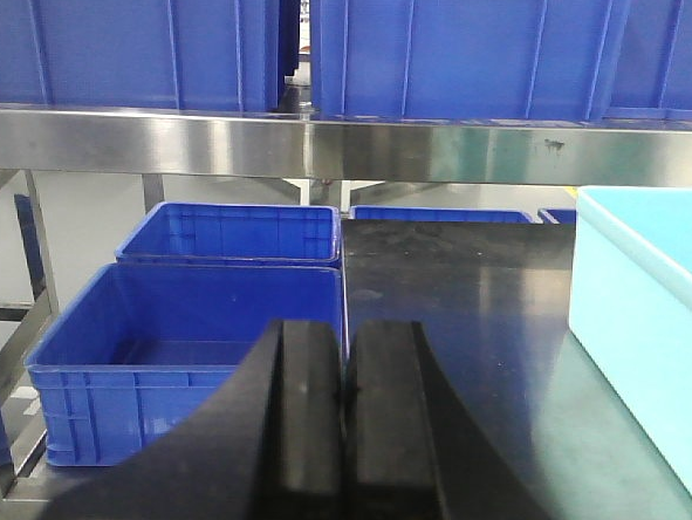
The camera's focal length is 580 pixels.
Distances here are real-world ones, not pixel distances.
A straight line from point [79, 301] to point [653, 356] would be 83.1 centimeters long.
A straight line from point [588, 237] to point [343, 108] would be 35.9 centimeters long.
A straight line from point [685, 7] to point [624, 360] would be 48.2 centimeters long.
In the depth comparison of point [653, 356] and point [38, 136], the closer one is point [653, 356].
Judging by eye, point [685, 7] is 62.8 centimeters from the camera.
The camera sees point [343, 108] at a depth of 65.2 centimeters.
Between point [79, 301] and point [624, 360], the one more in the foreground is point [624, 360].
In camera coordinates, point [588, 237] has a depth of 36.9 centimeters.
